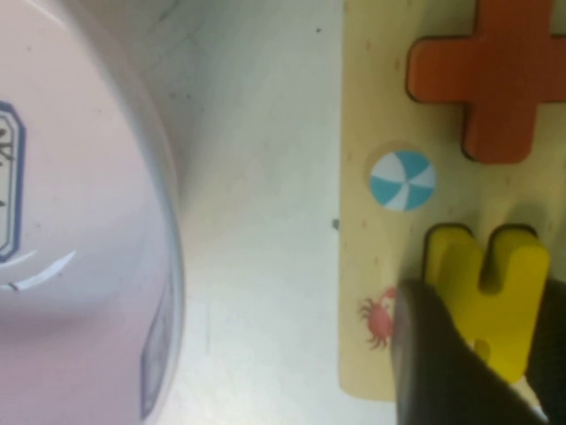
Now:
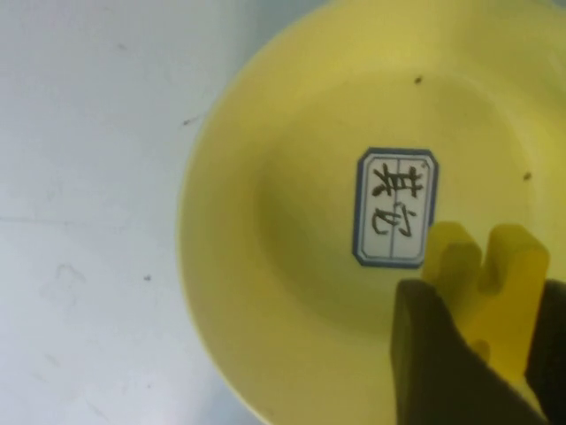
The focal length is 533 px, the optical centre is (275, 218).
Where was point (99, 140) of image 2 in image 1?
out of view
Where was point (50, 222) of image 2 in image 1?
out of view
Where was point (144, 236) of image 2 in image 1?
out of view
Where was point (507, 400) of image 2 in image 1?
on the gripper
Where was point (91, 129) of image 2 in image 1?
out of view
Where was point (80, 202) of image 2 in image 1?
out of view
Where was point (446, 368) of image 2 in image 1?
on the gripper
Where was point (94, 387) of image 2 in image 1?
out of view
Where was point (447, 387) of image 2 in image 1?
on the gripper
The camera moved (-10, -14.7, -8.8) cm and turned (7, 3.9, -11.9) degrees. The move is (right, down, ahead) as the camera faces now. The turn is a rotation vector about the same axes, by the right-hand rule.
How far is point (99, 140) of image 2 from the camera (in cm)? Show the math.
Same point in image 1: out of view, so can't triangulate
Depth ≈ 17.5 cm
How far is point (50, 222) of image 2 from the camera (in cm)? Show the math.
Same point in image 1: out of view, so can't triangulate
Depth ≈ 18.2 cm
